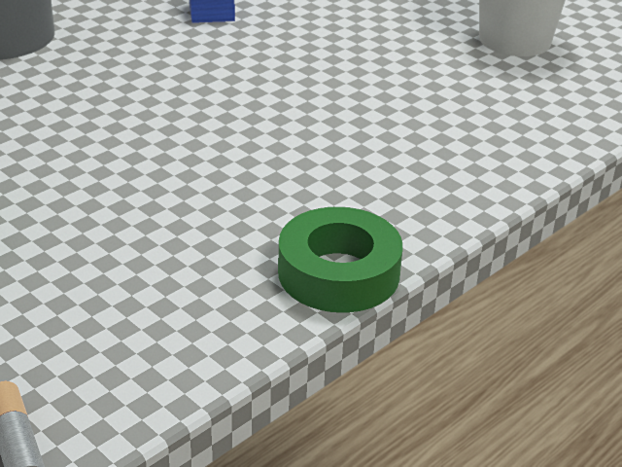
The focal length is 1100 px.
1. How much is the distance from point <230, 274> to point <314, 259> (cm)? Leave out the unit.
4.6
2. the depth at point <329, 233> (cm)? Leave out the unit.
54.2
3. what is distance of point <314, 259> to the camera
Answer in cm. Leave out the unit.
51.5
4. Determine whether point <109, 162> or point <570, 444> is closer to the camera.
point <109, 162>
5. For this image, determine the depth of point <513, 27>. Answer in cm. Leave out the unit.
71.8
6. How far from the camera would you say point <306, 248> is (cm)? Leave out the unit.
52.1
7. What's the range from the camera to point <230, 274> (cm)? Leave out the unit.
53.4
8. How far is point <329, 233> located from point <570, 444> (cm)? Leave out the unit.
115.0
